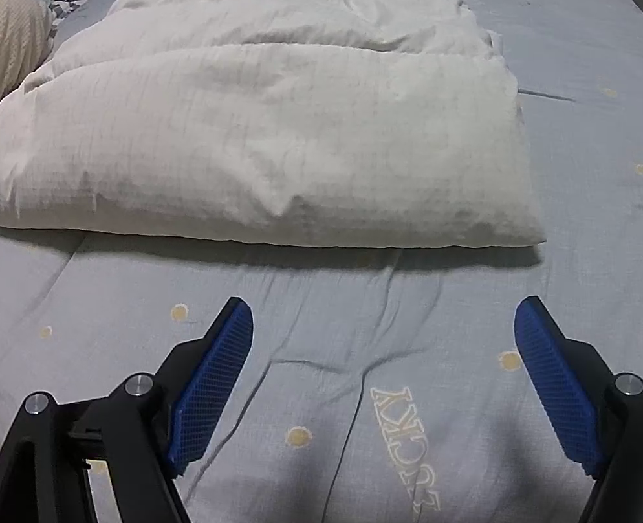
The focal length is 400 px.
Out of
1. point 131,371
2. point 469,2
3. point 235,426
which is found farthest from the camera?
point 469,2

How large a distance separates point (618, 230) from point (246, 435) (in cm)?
26.4

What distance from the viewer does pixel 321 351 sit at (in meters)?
0.218

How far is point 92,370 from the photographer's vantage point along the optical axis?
0.233 metres

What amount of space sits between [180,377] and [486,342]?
167 millimetres

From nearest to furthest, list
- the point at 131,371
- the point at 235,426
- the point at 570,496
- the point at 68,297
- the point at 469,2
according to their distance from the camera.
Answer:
the point at 570,496 → the point at 235,426 → the point at 131,371 → the point at 68,297 → the point at 469,2

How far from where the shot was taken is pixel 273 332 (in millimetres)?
230

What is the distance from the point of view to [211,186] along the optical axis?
22.0 centimetres

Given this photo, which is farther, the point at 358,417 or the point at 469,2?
the point at 469,2

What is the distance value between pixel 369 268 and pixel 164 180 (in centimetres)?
13.4

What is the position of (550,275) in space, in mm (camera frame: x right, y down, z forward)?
(135, 12, 211)

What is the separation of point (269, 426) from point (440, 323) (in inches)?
4.26

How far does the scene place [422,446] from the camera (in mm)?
178

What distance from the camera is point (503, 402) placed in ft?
0.591

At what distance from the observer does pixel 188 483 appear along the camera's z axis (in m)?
0.185

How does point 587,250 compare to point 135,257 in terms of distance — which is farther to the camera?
point 135,257

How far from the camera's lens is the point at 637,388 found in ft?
0.203

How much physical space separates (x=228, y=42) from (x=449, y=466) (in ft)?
0.912

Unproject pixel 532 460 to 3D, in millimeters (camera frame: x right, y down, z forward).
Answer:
(98, 103, 160)

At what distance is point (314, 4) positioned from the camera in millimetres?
246

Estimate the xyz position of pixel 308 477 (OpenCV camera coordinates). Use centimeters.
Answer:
(-1.0, 10.8, 17.9)

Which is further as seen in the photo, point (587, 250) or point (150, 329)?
point (150, 329)

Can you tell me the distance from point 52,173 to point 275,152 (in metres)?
0.181
